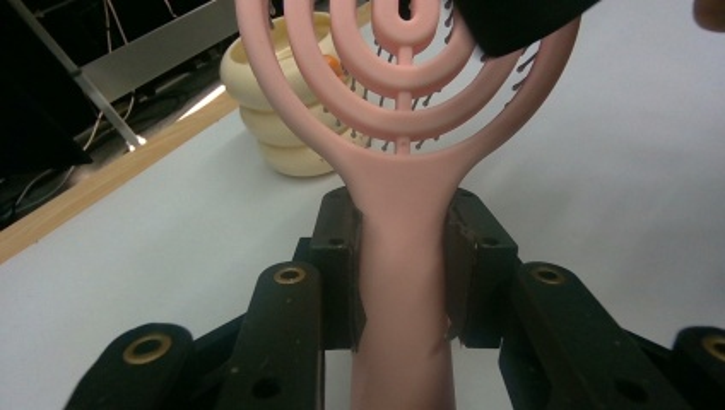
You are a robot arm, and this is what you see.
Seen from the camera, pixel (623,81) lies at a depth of 30.8 cm.
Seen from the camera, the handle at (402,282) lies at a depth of 7.4 cm.
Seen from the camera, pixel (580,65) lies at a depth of 33.3 cm.
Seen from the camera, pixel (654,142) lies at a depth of 25.7 cm.
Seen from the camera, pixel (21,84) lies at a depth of 125.6 cm.
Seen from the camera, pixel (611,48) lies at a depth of 34.1 cm.
